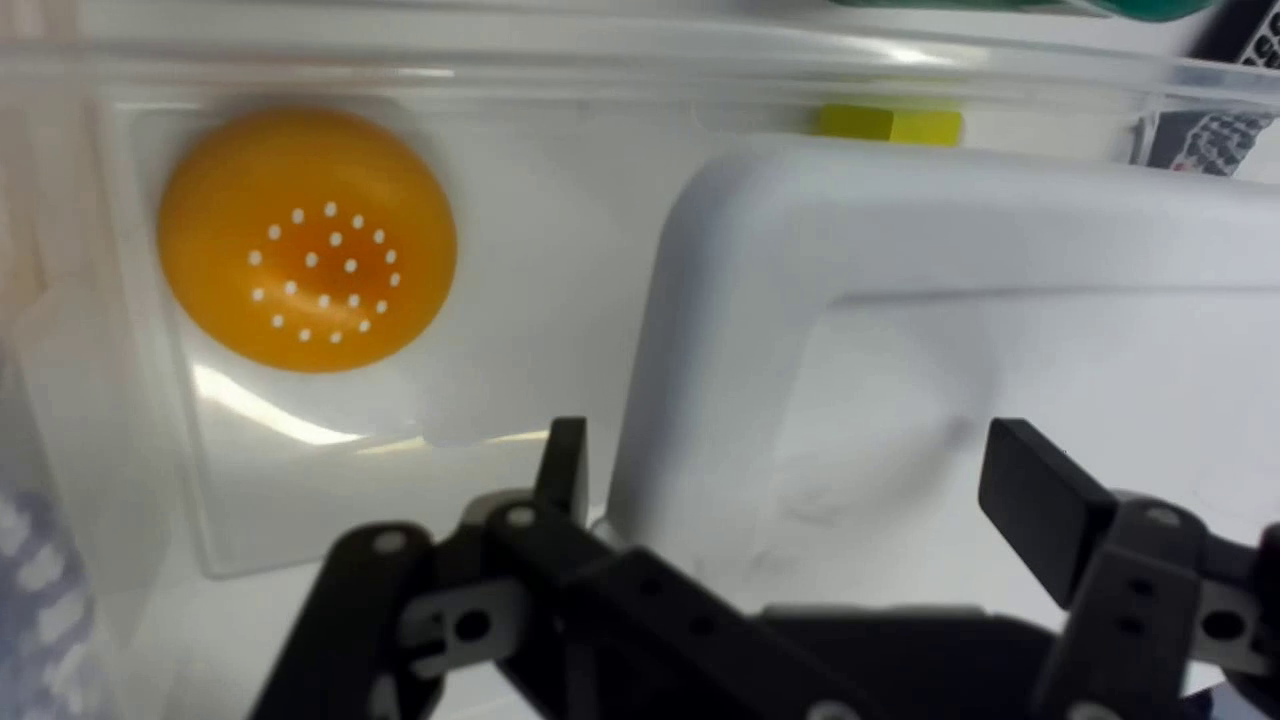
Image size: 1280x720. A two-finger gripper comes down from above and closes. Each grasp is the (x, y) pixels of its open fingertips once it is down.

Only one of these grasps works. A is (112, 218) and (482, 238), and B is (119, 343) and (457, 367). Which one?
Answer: A

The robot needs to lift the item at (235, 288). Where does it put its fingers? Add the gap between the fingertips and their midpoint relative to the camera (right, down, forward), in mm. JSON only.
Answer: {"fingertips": [[110, 260], [486, 222]], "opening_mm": 90, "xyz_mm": [-86, -32, 192]}

